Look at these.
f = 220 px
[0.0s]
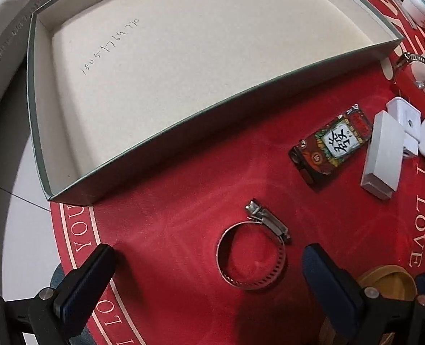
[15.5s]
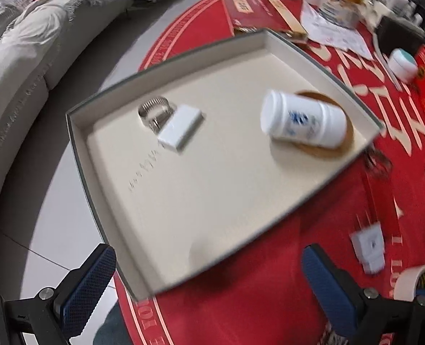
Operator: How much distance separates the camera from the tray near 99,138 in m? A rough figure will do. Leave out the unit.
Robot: 0.22
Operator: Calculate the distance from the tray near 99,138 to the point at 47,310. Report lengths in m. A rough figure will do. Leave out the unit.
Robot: 0.20
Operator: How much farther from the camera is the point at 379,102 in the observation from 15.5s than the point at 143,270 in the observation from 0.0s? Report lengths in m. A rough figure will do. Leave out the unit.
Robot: 0.14
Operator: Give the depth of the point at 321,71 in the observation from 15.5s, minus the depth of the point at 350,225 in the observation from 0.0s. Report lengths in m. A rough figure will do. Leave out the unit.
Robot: 0.12
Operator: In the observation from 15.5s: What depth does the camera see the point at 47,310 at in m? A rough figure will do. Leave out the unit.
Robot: 0.05
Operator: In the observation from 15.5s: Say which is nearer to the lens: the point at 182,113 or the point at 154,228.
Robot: point at 154,228
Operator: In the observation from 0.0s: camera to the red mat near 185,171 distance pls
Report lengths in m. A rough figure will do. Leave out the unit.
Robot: 0.11
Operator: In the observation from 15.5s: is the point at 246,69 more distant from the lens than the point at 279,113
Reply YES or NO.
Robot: YES
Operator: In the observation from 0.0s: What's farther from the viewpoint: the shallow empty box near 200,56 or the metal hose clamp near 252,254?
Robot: shallow empty box
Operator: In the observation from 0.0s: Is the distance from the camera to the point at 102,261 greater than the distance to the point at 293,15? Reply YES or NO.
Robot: NO
